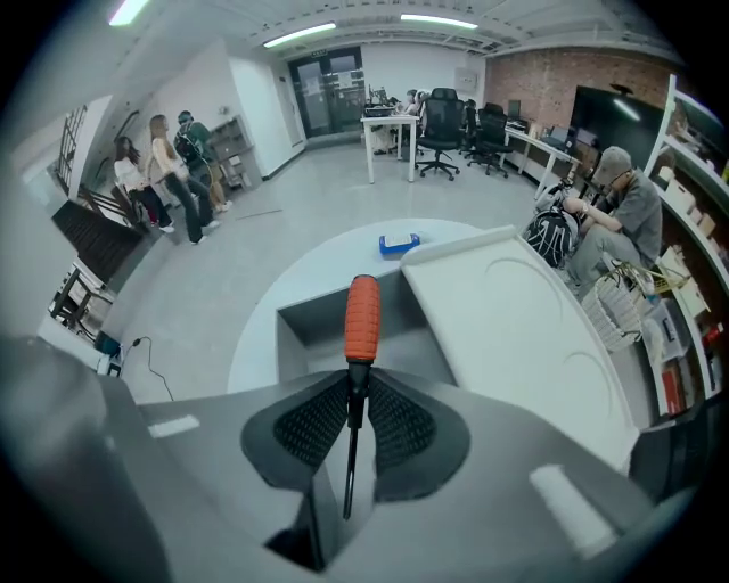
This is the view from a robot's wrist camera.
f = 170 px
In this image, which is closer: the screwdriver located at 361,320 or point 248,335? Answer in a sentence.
The screwdriver located at 361,320 is nearer.

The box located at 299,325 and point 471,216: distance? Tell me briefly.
Around 175.8 centimetres, point to point.

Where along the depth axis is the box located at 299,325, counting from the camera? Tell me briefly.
Maybe 18.6 centimetres.

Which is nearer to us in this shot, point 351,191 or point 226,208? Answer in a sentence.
Point 351,191 is closer to the camera.

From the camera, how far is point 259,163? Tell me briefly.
Somewhere near 249.5 centimetres.

